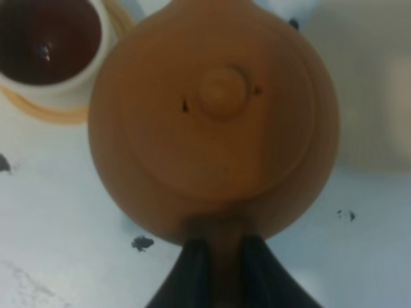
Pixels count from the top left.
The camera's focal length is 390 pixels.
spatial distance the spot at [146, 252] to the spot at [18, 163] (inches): 2.9
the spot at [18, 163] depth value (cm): 18.2
